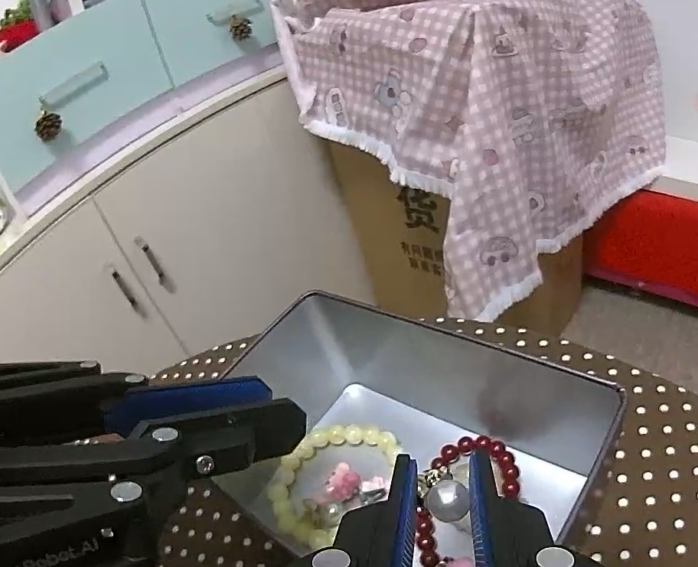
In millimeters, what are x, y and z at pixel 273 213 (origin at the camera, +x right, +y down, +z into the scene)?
(-165, -153, 1010)

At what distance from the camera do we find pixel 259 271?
3.356 ft

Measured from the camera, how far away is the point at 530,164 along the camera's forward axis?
0.743 m

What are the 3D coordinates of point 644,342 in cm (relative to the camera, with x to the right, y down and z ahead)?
(76.5, 13.4, 105.2)

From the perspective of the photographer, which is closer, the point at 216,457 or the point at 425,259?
the point at 216,457

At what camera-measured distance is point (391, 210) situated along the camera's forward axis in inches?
40.93

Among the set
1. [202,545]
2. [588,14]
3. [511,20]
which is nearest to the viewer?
[202,545]

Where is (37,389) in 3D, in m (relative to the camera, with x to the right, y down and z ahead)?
(-0.102, 0.028, 0.125)

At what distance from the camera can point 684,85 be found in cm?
99.6

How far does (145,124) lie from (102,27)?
0.762 feet

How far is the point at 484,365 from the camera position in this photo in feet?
0.542

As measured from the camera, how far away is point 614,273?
114.4 cm

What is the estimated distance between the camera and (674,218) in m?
0.921

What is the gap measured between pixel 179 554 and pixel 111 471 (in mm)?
154

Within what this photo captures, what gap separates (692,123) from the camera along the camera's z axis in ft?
3.418

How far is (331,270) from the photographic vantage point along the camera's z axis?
46.52 inches

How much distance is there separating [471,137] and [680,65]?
86.7 centimetres

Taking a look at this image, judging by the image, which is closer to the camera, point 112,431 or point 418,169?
point 112,431

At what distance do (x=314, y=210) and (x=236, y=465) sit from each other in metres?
0.990

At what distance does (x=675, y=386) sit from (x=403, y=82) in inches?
27.13

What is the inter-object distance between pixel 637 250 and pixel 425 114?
2.352 ft

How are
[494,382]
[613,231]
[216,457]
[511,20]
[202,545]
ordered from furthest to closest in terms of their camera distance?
[613,231]
[511,20]
[202,545]
[494,382]
[216,457]

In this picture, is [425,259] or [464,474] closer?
[464,474]
